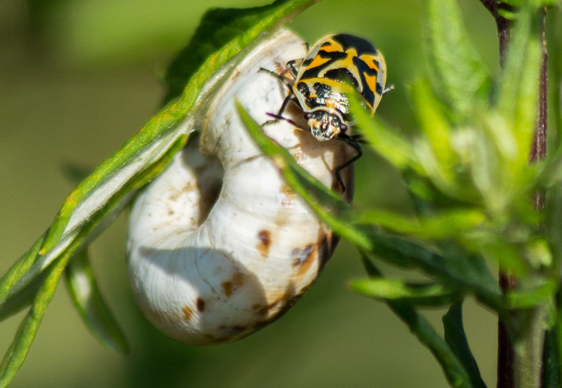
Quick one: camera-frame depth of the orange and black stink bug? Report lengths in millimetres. I'd say 61 mm.
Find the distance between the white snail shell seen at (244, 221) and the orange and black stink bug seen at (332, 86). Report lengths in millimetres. Approximately 11 mm.
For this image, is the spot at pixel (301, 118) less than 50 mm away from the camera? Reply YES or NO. NO.
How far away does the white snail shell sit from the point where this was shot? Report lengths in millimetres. Approximately 57 mm.
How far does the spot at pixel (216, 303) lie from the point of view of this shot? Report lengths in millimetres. It's roughly 58 mm from the lens.
